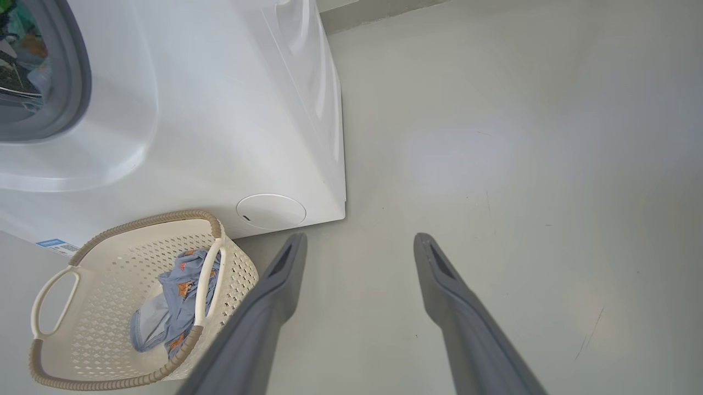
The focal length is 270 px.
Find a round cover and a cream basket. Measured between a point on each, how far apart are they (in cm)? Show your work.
Round cover: pixel (271, 212), depth ≈ 42.0 cm
Cream basket: pixel (138, 225), depth ≈ 41.4 cm
Gap across the image ≈ 20.6 cm
Depth gap = 42.0 - 41.4 = 0.6 cm
Total distance = √(gap across the image² + depth gap²) = √(20.6² + 0.6²) = 20.6 cm
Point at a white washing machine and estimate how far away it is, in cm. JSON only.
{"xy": [219, 109], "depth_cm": 26.4}
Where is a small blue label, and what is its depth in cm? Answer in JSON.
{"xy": [55, 245], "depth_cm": 47.7}
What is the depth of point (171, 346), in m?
0.407
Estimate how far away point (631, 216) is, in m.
0.359
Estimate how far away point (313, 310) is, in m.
0.401
